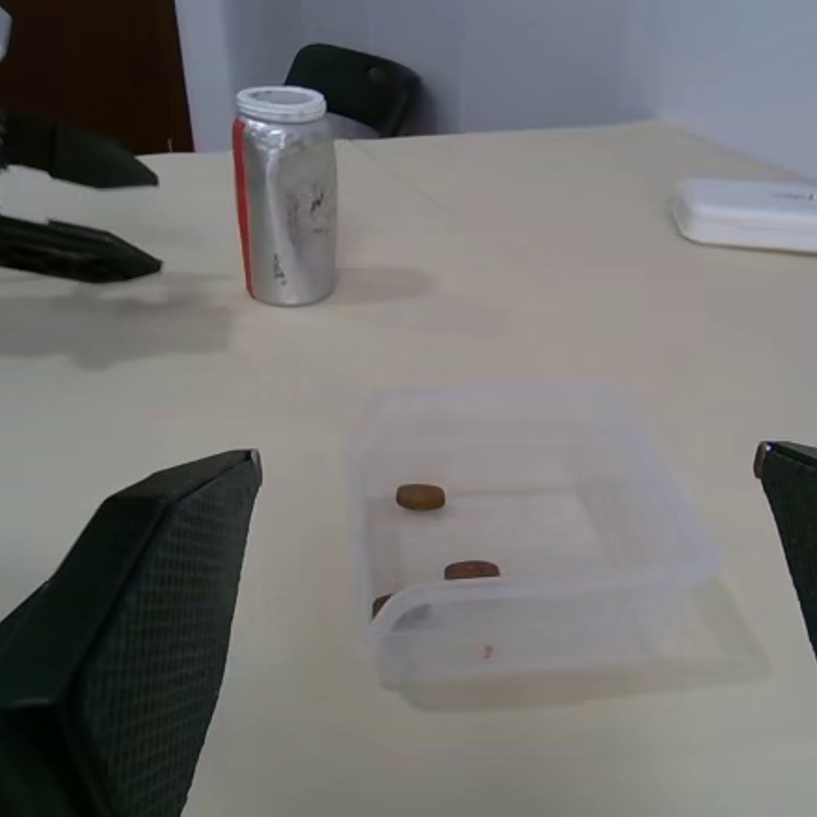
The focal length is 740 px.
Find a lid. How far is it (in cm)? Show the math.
Position in the image: (281, 105)
Edges: (237, 104), (324, 104)
Apparent span = 324 - 237 = 87 px
True span ≈ 4.4 cm
Distance from the camera = focal length * true span / apparent span = 740 * 4.4 / 87 = 37.4 cm
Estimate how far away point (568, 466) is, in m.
0.32
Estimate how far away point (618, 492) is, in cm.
30.5
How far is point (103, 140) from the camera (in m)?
0.37
